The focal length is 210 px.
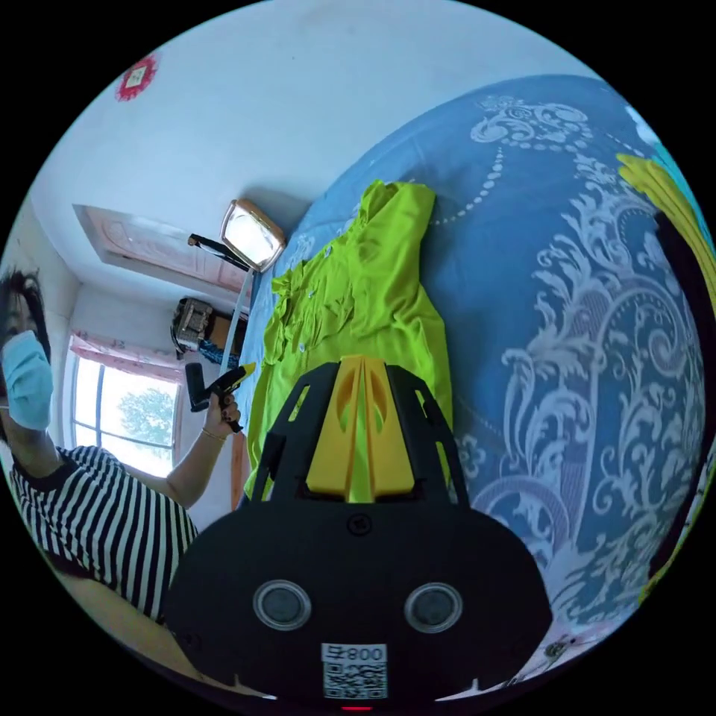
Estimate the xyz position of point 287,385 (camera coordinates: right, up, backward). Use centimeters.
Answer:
(-18.1, -5.4, -49.0)

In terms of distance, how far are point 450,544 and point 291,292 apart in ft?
2.168

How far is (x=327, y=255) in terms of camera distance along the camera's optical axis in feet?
1.594

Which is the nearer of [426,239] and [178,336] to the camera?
[426,239]

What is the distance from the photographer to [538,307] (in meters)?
0.143

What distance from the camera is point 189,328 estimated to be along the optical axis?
191.2cm

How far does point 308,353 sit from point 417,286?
11.27 inches

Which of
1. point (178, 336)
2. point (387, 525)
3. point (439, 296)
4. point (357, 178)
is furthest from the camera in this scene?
point (178, 336)

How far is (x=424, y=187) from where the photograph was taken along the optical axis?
9.92 inches

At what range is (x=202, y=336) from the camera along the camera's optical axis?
2.012 metres

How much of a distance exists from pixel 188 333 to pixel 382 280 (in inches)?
103.00

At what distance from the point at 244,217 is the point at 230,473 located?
3.527 meters

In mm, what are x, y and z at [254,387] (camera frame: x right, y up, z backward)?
(-386, -85, -695)

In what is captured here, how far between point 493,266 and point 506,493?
0.217 metres

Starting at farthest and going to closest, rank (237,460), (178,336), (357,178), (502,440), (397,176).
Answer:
(237,460)
(178,336)
(357,178)
(397,176)
(502,440)

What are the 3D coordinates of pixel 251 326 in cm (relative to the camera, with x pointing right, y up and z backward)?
(-59.3, 20.2, -102.8)

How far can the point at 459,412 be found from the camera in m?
0.184

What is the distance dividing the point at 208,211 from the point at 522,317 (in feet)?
4.601

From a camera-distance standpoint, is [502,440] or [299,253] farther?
[299,253]

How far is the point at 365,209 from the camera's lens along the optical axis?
33.8cm

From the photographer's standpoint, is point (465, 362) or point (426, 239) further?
point (426, 239)

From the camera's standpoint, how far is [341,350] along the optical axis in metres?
0.354

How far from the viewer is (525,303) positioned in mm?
152
